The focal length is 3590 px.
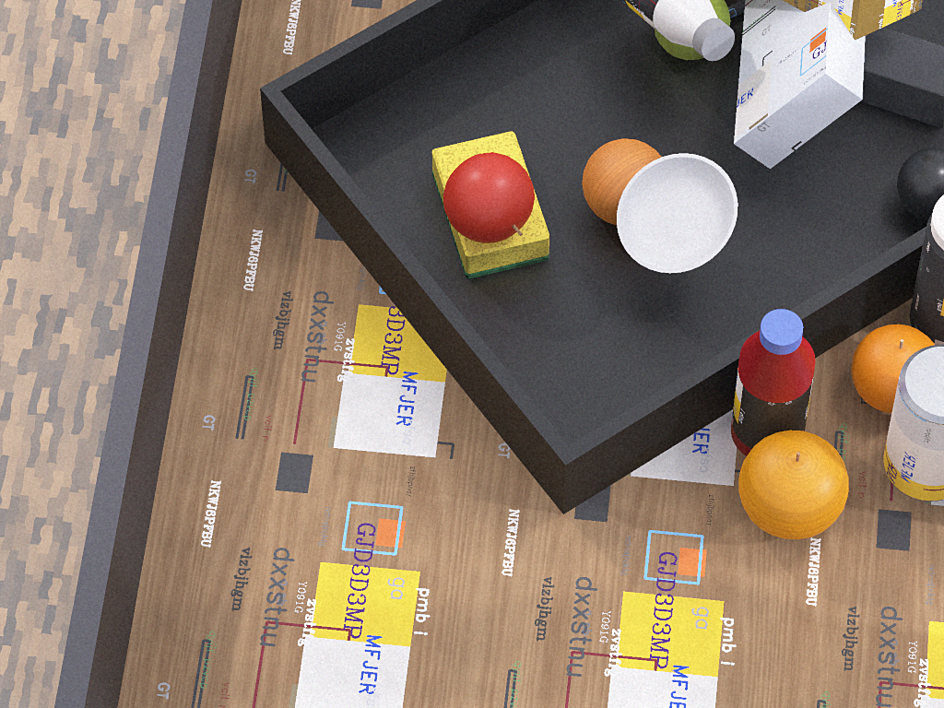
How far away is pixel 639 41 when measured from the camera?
9.323 feet

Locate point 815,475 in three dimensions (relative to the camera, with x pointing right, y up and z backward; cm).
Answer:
(24.6, -8.7, -256.4)

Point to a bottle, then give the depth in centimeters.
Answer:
[772,381], 255.6 centimeters

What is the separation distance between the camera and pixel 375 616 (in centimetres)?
258.6

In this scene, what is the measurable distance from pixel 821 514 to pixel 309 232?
46.7cm

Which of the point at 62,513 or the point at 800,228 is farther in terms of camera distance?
the point at 62,513

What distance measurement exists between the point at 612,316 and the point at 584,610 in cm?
24.8

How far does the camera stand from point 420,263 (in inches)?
107.73

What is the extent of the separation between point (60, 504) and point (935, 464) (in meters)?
1.026

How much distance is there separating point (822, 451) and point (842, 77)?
0.954 feet

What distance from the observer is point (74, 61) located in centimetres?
357.1

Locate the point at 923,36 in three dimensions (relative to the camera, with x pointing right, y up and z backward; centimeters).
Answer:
(35.8, 25.2, -284.4)

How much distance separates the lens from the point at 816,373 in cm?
268.9

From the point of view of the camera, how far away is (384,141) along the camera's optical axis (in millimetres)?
2794

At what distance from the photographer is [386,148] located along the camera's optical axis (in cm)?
279.0

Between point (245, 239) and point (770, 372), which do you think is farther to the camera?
point (245, 239)

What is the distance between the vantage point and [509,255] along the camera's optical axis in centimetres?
271.5

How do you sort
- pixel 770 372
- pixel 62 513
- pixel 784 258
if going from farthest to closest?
pixel 62 513, pixel 784 258, pixel 770 372
